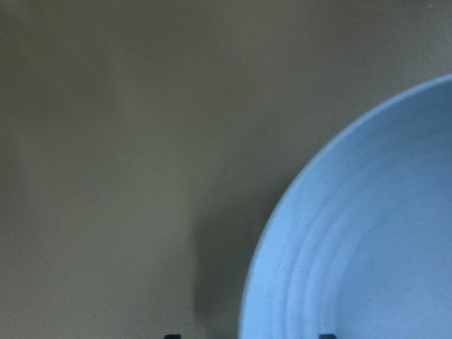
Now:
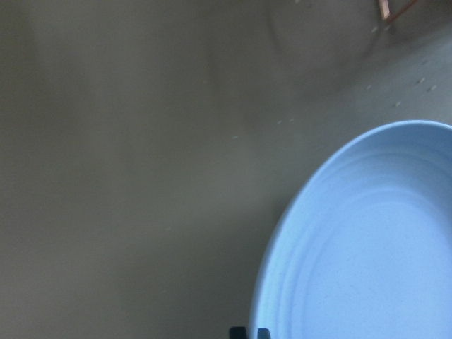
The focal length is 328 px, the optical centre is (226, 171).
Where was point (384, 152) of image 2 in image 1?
out of view
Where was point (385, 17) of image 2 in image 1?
out of view
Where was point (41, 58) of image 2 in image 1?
out of view
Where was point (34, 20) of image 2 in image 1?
out of view
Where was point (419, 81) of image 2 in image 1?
out of view
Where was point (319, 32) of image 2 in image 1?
out of view
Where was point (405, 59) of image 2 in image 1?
out of view
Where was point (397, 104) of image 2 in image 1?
out of view
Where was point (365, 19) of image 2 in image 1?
out of view
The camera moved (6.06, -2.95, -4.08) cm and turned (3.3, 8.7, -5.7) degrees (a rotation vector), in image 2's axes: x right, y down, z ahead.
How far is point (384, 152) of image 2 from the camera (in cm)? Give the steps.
Match in image 1: out of view, so can't triangulate
Estimated depth ~ 19.2 cm
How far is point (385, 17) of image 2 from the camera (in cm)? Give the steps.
Match in image 1: out of view, so can't triangulate
Estimated depth ~ 22.5 cm
